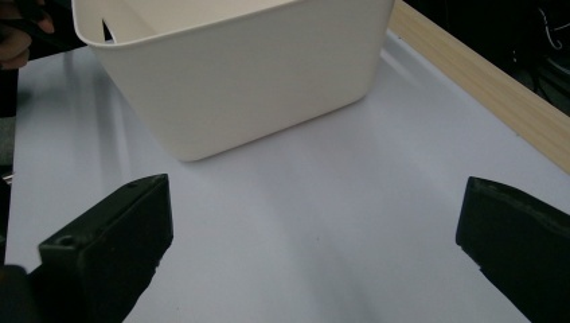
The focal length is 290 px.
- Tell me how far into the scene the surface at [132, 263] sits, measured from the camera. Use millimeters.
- The distance between the lens and the surface at [132, 263] is 69 mm.
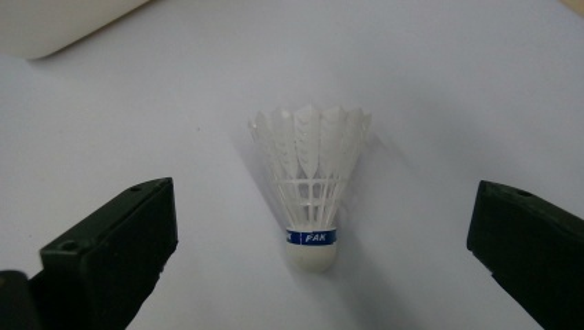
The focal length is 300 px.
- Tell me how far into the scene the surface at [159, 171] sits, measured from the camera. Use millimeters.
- The distance between the lens and the surface at [159, 171] is 192 mm.
